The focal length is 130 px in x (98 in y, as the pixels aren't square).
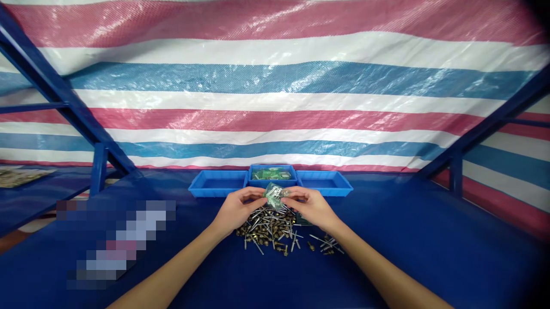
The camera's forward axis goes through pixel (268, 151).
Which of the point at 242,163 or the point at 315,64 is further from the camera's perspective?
the point at 242,163

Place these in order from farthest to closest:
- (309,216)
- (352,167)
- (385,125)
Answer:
(352,167)
(385,125)
(309,216)

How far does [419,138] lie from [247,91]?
0.613 m

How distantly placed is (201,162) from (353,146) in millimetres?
527

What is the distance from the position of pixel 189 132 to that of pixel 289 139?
0.983 feet

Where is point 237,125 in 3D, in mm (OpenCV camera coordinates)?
(-82, -91, 352)

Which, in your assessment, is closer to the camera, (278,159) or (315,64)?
(315,64)

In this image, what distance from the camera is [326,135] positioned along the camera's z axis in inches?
16.79

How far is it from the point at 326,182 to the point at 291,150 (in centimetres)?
19.0

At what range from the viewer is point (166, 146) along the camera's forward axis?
0.421 m

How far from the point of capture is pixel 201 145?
1.314 ft

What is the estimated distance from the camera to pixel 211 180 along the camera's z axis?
42.3 cm

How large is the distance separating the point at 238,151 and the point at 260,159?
0.107m

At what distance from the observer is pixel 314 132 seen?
41.4cm

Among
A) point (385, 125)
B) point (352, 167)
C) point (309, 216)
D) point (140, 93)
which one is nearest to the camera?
point (309, 216)

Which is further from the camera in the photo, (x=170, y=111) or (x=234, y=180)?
(x=234, y=180)

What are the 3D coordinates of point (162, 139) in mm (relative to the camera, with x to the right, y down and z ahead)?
(-321, -50, 402)

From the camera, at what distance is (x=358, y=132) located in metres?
0.418

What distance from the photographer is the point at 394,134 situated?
0.434 meters

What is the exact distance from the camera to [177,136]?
1.287 feet

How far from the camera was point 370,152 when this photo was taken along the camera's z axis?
476 millimetres

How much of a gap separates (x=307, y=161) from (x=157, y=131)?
50.7cm

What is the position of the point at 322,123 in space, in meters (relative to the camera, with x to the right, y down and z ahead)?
(0.161, -0.109, 0.392)
